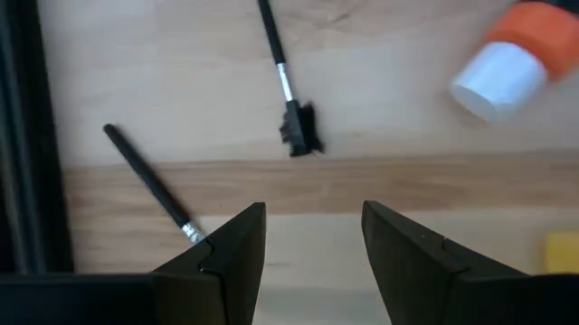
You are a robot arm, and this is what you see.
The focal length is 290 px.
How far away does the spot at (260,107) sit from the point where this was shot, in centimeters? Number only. 16.6
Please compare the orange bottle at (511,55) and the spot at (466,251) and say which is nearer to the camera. spot at (466,251)
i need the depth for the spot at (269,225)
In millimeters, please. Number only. 171
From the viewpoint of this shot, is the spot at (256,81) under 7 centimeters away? No
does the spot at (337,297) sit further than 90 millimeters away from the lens Yes
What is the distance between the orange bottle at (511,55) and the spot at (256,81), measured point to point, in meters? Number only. 0.117
